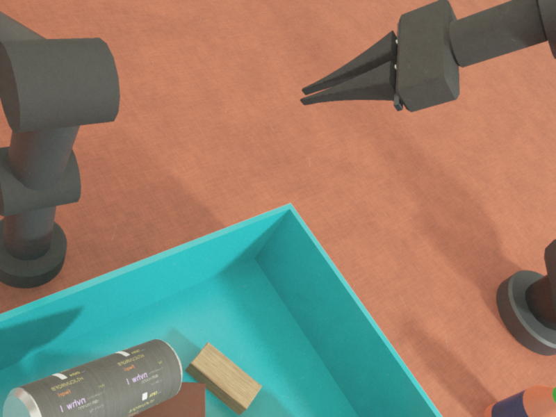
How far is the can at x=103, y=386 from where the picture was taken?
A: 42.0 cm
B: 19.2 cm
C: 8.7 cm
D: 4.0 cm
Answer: A
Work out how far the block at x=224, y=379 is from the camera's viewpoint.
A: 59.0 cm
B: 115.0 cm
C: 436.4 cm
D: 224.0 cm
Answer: A
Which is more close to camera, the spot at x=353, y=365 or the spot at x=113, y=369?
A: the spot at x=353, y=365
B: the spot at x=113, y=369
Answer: B
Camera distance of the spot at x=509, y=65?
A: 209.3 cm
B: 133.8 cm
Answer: B
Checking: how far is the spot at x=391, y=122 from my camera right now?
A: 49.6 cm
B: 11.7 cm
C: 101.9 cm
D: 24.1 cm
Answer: C
